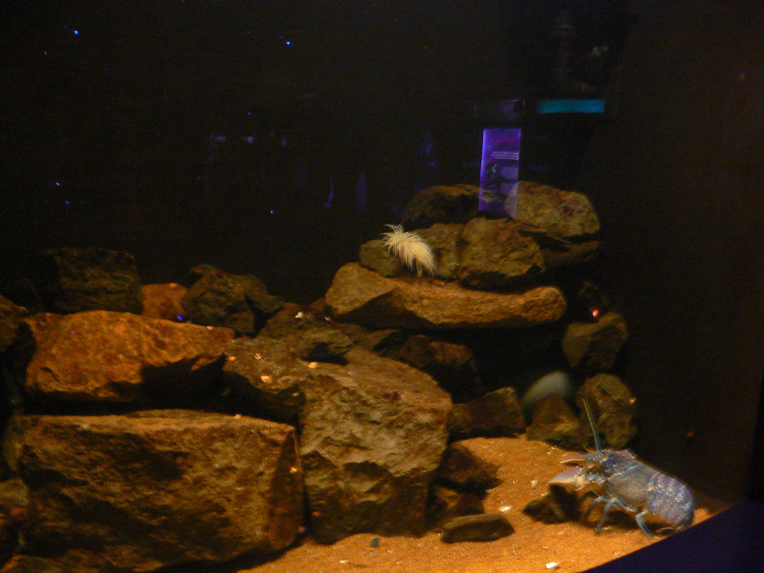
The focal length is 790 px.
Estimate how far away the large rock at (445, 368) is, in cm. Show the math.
Edge pixels: (408, 337), (484, 392)
Physical size ≈ 24.6 cm
Apparent size = √((484 - 408)² + (392 - 337)²) = 94 px
Depth = focal length · physical size / apparent size = 790 · 24.6 / 94 = 206.7 cm
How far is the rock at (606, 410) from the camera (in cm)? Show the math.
Edge pixels: (606, 373), (606, 447)
Physical size ≈ 18.8 cm
Apparent size = 447 - 373 = 74 px
Depth = focal length · physical size / apparent size = 790 · 18.8 / 74 = 200.7 cm
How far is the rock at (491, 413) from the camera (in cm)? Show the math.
Edge pixels: (449, 427), (521, 409)
Physical size ≈ 19.0 cm
Apparent size = √((521 - 449)² + (427 - 409)²) = 74 px
Depth = focal length · physical size / apparent size = 790 · 19.0 / 74 = 202.8 cm
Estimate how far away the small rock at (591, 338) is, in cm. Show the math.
Edge pixels: (562, 339), (626, 339)
Physical size ≈ 18.3 cm
Apparent size = 626 - 562 = 64 px
Depth = focal length · physical size / apparent size = 790 · 18.3 / 64 = 225.9 cm
